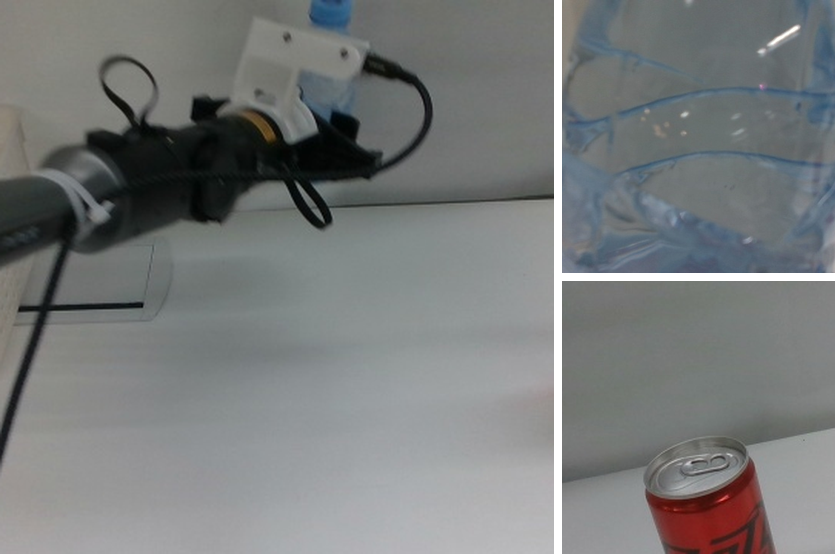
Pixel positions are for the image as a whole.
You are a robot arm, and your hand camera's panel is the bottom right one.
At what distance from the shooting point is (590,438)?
2.060 ft

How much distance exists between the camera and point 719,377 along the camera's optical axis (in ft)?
1.97

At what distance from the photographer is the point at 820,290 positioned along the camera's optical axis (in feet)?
1.85

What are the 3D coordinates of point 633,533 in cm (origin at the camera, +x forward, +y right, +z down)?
(51.5, -5.8, 10.3)

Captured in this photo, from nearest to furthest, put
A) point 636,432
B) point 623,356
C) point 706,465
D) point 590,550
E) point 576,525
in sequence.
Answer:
point 706,465 < point 590,550 < point 576,525 < point 623,356 < point 636,432

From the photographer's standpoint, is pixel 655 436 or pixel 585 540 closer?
pixel 585 540

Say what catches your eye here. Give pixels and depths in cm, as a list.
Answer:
- can (718, 541): 26.4 cm

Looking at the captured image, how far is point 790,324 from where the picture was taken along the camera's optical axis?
0.58 m

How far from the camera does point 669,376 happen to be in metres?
0.60

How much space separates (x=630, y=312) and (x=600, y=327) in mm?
34

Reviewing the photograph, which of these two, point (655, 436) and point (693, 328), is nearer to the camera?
point (693, 328)

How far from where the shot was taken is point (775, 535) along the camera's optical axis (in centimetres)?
46.0

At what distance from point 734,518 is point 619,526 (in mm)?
288

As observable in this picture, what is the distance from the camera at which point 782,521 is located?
47.4cm

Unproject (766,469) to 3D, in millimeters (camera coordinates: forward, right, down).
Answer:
(555, 66, 50)

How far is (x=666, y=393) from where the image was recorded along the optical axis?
60.7cm

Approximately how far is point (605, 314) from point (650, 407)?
4.34 inches

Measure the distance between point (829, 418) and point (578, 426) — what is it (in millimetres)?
272
